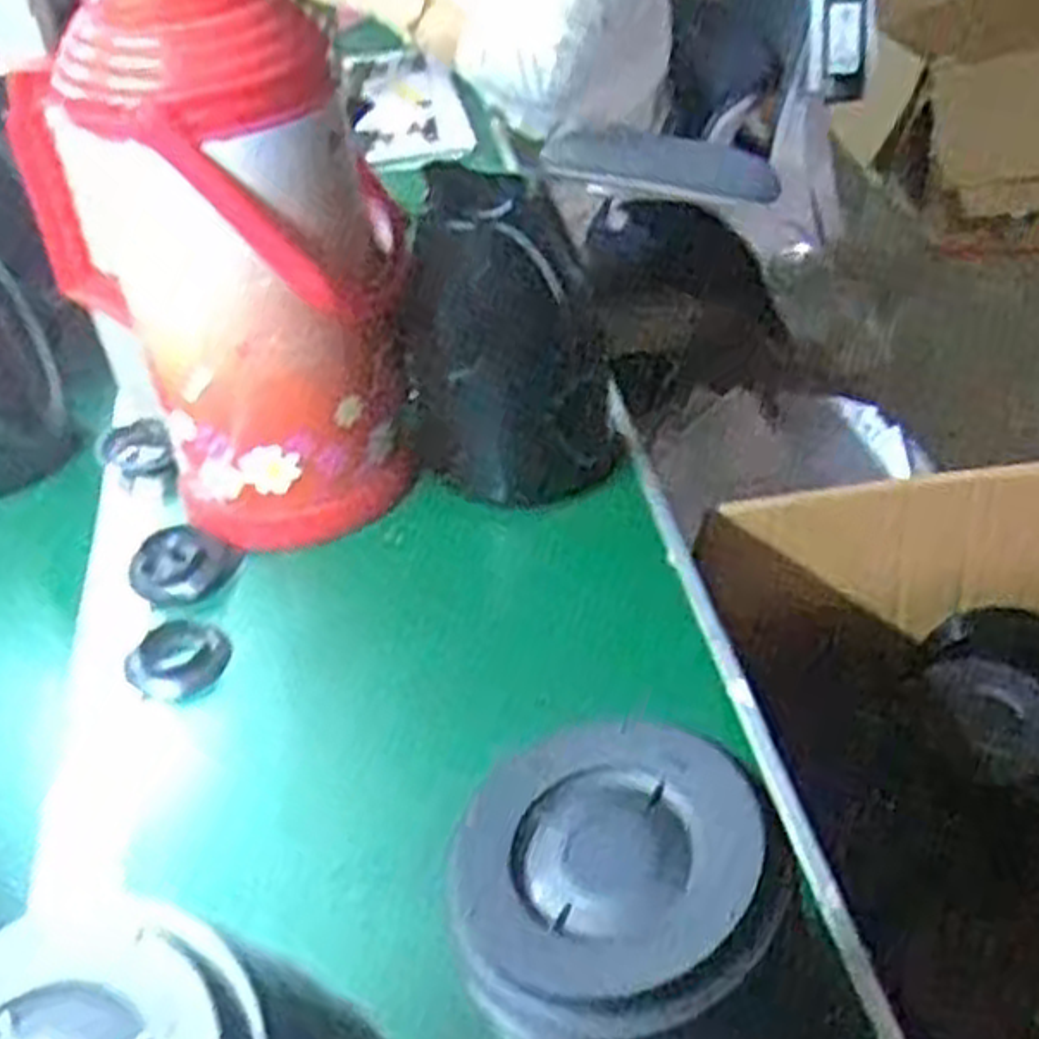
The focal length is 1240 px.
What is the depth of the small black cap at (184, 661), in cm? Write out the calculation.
Edges: (125, 659), (230, 659)
Physical size: about 6.1 cm
Size in pixels = 230 - 125 = 105 px
Distance = focal length * physical size / size in pixels = 1240 * 6.1 / 105 = 72.0 cm
